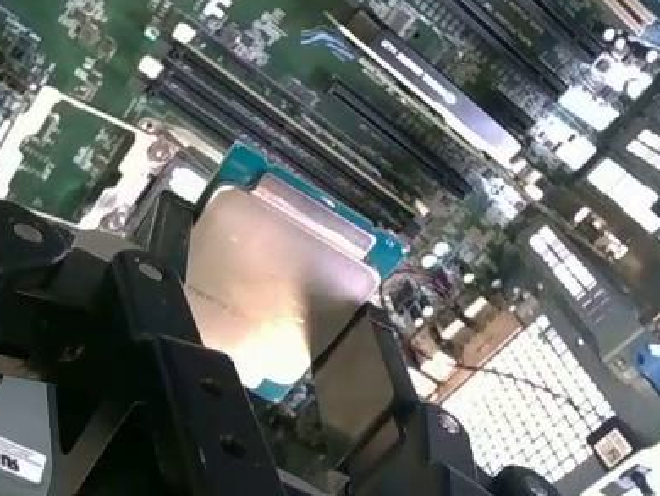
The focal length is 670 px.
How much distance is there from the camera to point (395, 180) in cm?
34.9

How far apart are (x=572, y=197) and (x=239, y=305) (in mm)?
246

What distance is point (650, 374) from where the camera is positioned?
0.271 m

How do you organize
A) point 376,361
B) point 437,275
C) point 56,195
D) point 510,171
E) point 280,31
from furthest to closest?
point 437,275, point 56,195, point 280,31, point 510,171, point 376,361

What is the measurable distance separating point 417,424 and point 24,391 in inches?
9.75

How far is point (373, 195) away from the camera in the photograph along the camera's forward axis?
0.347 metres

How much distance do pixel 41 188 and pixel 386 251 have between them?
0.244 m

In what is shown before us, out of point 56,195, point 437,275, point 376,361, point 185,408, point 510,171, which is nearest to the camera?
point 185,408

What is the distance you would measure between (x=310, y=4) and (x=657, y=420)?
0.730ft

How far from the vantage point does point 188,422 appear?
0.076 m

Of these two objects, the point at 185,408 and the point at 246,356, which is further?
the point at 246,356

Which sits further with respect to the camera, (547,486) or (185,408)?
(547,486)

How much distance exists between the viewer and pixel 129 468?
0.078 metres

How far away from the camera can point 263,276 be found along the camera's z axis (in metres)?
0.140

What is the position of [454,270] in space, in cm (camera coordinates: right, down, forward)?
(6.7, 1.3, 37.7)

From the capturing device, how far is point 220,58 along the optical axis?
313 millimetres

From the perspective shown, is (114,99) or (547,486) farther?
(114,99)

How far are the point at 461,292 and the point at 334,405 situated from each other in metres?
0.249

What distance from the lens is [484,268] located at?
380 mm

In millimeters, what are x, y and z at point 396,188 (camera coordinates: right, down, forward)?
(33, -29, 346)

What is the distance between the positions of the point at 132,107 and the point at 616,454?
0.255m

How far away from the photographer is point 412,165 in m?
0.347

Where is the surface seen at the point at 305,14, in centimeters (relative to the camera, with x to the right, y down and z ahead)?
(-1.2, -10.4, 31.0)
